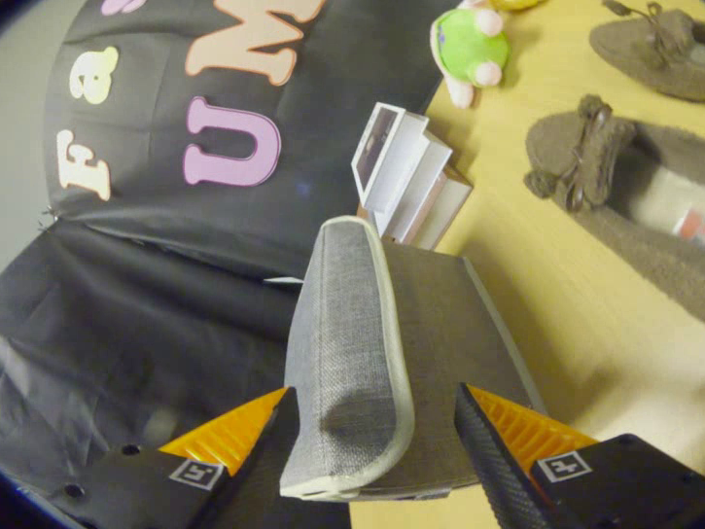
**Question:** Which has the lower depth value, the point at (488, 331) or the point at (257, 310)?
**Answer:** Should be the point at (488, 331).

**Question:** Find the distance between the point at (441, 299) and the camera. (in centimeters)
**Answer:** The depth is 27 cm.

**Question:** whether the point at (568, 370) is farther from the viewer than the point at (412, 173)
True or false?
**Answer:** False.

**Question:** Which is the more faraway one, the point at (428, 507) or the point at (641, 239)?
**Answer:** The point at (428, 507) lies farther out.

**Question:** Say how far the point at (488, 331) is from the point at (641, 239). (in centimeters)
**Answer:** My estimate is 16 cm.

